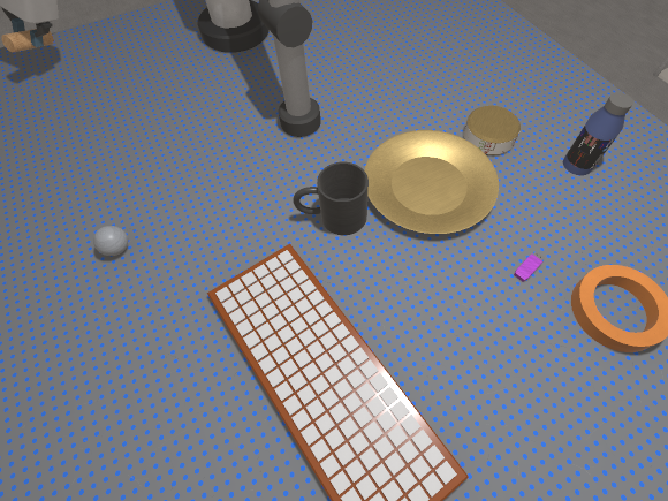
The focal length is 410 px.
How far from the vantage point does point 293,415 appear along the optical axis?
0.462 metres

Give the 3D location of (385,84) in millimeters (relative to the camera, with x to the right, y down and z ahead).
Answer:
(96, -310, 763)

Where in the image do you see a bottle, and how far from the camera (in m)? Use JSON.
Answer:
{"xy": [598, 135], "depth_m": 0.567}

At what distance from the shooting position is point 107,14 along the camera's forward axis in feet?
6.686

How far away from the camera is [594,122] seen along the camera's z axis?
564mm

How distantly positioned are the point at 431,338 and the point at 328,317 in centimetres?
13.3

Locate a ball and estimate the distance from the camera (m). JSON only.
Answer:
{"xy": [111, 241], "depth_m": 0.567}

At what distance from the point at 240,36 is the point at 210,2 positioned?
0.075 metres

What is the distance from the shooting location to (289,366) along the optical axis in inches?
19.17

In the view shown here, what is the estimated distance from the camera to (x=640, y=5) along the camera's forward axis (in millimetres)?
1902

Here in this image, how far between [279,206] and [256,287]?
146 mm

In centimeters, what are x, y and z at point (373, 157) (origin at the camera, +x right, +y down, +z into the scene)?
(6.3, -14.8, 64.7)

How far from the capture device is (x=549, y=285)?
542mm

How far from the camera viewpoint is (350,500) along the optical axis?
41.4 centimetres

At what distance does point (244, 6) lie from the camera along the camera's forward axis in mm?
798

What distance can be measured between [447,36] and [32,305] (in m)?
0.862

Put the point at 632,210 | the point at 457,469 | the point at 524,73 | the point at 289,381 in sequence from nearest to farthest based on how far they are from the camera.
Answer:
the point at 457,469, the point at 289,381, the point at 632,210, the point at 524,73

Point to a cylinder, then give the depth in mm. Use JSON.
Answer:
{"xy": [23, 40], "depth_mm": 715}

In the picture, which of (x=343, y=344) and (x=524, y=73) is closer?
(x=343, y=344)

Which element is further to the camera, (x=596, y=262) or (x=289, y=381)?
(x=596, y=262)
